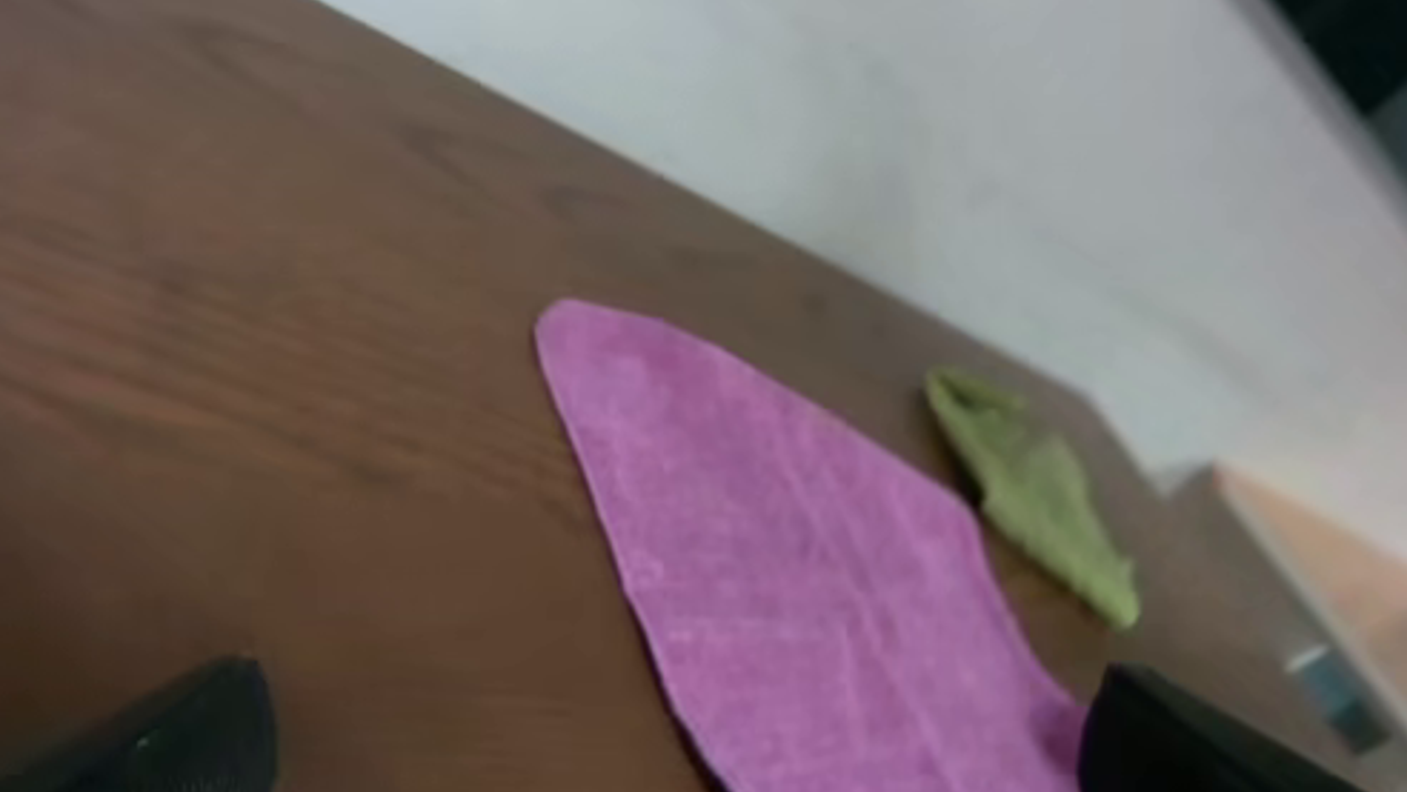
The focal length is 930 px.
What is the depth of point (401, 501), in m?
0.33
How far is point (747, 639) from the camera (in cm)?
39.1
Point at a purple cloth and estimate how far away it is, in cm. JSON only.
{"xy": [876, 713], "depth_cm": 41.1}
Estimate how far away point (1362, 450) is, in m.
1.33
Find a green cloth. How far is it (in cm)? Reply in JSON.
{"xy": [1022, 461], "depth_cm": 68.3}
